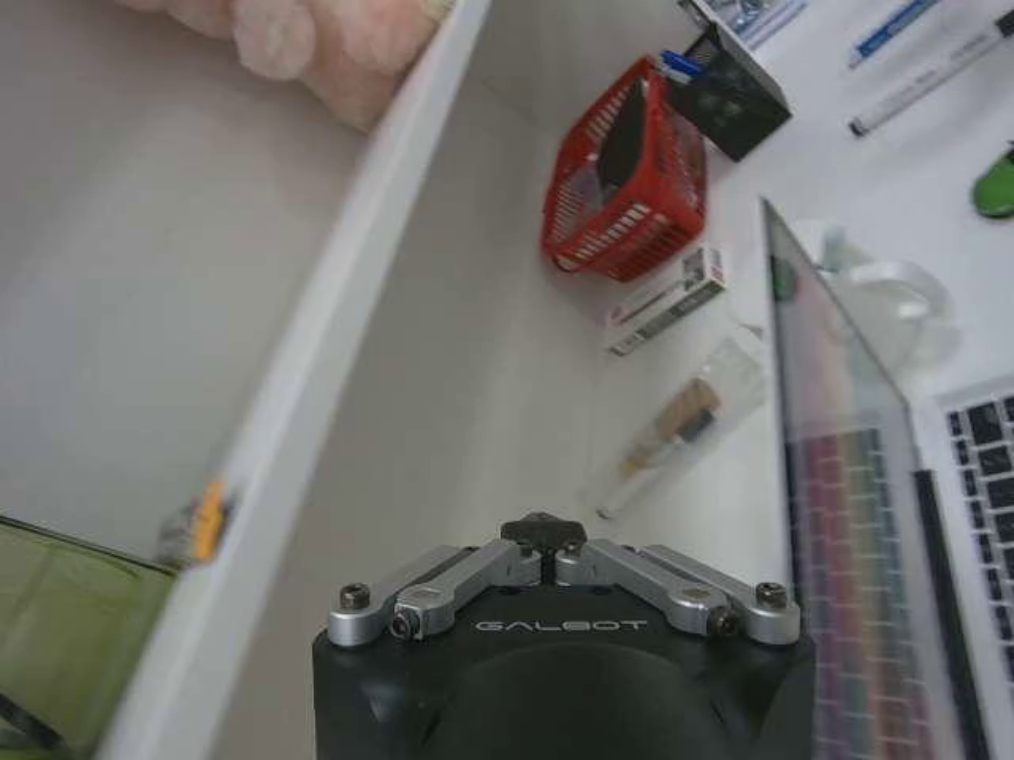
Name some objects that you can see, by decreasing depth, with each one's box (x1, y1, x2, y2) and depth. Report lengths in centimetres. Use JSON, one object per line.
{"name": "blue pen", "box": [659, 51, 703, 79], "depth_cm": 65.9}
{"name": "red plastic basket", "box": [542, 57, 707, 282], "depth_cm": 65.0}
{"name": "black mesh pen holder", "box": [669, 22, 792, 162], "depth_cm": 63.7}
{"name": "white small box", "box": [605, 244, 726, 356], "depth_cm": 61.8}
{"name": "pink plush toy", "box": [117, 0, 455, 131], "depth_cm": 50.6}
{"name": "white marker", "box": [849, 10, 1014, 136], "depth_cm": 47.0}
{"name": "white mug", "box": [794, 220, 949, 374], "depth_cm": 39.5}
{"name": "silver laptop", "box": [762, 201, 1014, 760], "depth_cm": 30.9}
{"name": "green object", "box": [0, 521, 173, 760], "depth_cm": 27.7}

